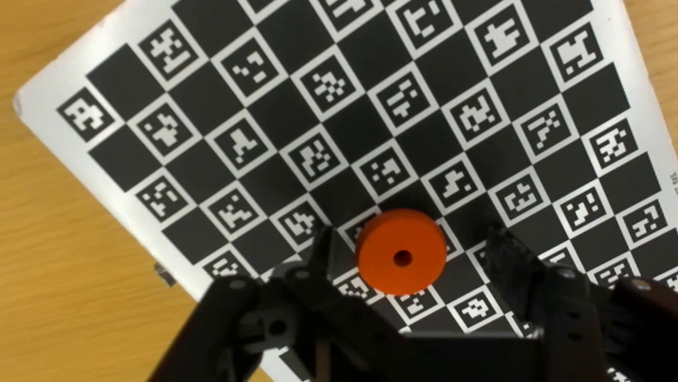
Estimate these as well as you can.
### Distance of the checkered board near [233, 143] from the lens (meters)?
Around 0.146 meters

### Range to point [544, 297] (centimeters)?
Around 11.0 centimeters

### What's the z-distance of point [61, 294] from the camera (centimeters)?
Around 19.5 centimeters

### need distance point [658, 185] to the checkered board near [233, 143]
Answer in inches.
Around 6.7 inches

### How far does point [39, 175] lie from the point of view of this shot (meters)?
Around 0.168 meters

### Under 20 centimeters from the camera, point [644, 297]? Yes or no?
Yes

